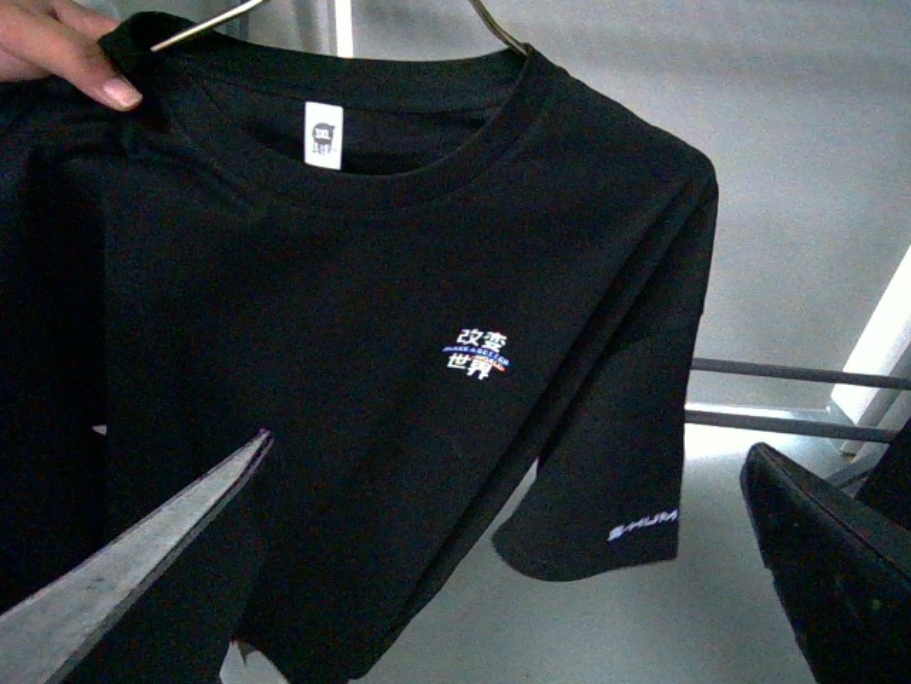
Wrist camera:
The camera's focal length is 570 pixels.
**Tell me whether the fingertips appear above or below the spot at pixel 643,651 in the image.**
above

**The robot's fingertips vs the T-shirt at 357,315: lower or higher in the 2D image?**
lower

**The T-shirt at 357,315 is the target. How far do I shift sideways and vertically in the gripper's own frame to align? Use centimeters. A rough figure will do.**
left 6 / down 7

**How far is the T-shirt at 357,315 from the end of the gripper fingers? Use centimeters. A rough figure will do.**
22

